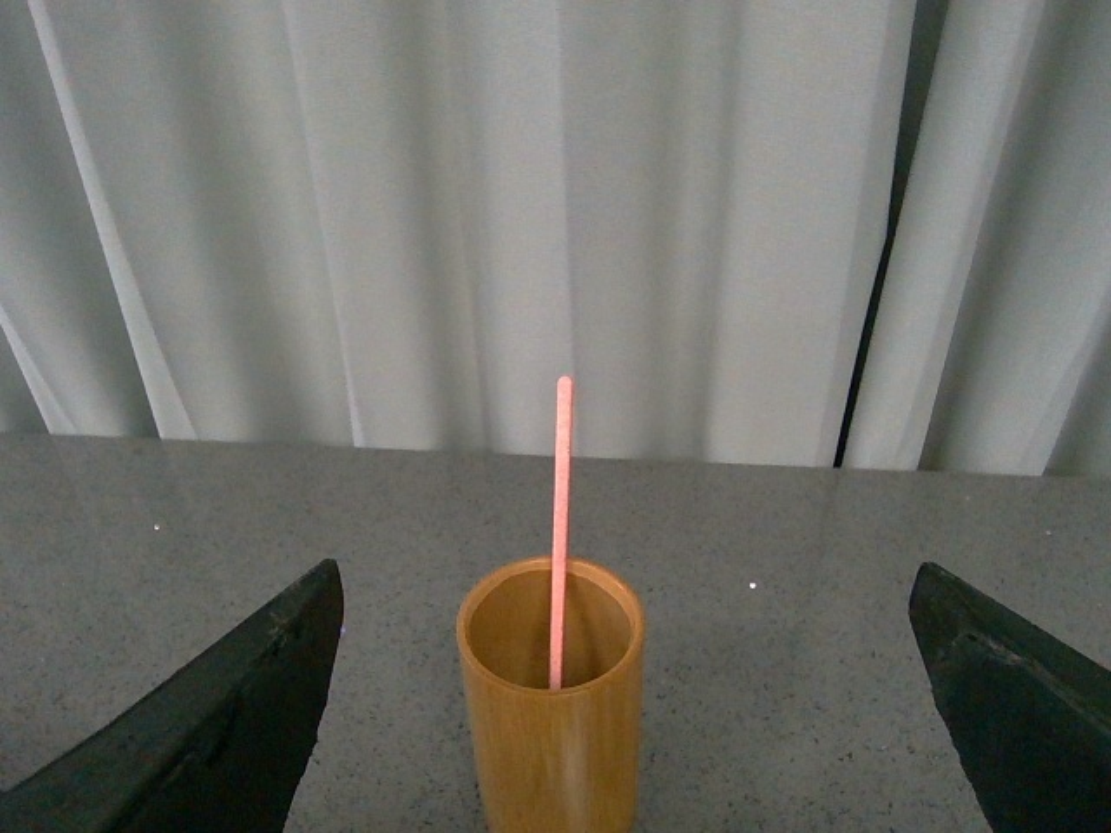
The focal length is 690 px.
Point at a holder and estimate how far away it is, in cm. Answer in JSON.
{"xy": [552, 712], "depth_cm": 26.8}
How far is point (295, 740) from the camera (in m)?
0.086
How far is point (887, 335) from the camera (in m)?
0.577
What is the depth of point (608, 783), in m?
0.302
